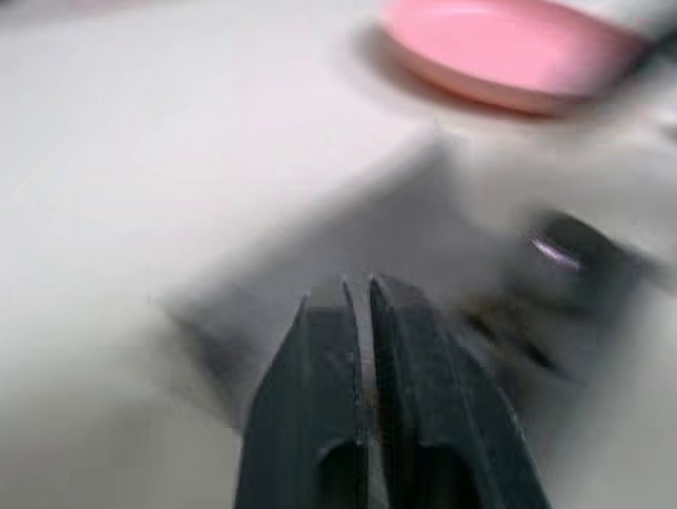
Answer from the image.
(1) Can you tell how far the point at (329, 334) is from the camera in millimetres?
Solution: 75 mm
(2) Tell me the distance from the viewpoint to the point at (480, 345). Measure in millimetres.
Solution: 180 mm
(3) Ranking the point at (518, 438) and the point at (658, 118) by distance from the camera, which comes out farther?
Solution: the point at (658, 118)
(4) The point at (670, 127) nearer to the lens than the point at (532, 467)?
Solution: nope
